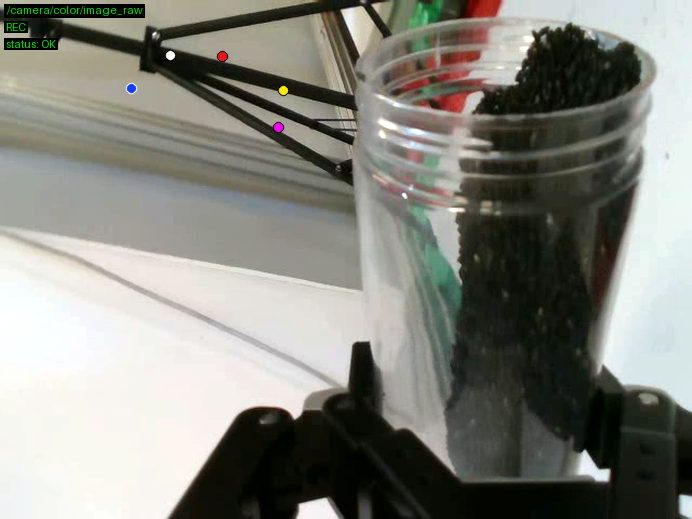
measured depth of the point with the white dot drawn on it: 93.0 cm
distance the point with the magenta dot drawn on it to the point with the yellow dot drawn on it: 43.5 cm
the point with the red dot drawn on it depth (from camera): 179.9 cm
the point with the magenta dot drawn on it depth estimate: 141.1 cm
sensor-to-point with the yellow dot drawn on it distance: 98.0 cm
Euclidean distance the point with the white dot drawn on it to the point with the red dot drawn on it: 91.3 cm
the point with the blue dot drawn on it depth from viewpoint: 141.8 cm
